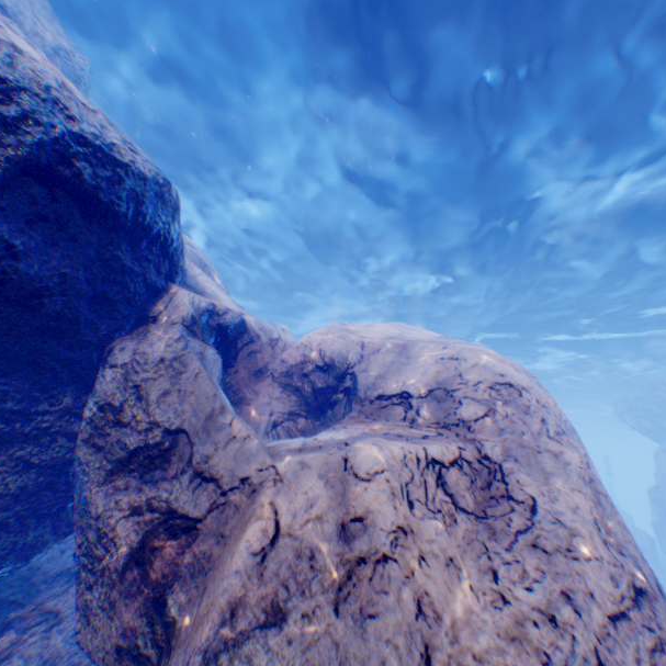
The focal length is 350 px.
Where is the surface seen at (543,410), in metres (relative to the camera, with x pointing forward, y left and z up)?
(4.47, -2.70, -1.00)

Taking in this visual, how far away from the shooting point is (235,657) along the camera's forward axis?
2283 millimetres

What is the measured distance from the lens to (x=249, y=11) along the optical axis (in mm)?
7739

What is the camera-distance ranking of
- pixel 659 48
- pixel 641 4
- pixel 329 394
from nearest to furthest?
pixel 329 394
pixel 641 4
pixel 659 48

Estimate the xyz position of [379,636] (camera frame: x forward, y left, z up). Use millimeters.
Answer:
(2364, -311, -2045)

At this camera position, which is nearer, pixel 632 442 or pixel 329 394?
pixel 329 394

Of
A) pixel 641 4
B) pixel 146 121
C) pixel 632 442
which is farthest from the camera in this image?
pixel 632 442

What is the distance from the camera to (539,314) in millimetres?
18780

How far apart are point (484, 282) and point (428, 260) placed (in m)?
3.21

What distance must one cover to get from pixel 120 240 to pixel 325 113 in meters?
7.97

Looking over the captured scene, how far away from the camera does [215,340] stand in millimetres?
5172

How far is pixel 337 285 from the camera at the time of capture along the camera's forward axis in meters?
19.5

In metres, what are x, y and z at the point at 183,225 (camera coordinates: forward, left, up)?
(16.24, 6.87, 4.96)

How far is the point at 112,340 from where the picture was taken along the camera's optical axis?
171 inches

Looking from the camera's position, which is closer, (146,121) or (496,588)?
(496,588)

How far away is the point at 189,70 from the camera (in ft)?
30.3

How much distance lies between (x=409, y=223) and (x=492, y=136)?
4341 mm

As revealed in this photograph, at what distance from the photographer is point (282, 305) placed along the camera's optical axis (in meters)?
23.5

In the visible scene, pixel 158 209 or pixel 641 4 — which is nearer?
pixel 158 209

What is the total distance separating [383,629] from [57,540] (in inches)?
177

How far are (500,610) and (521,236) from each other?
1336 centimetres

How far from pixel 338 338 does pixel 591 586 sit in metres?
4.43

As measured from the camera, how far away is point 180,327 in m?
4.13
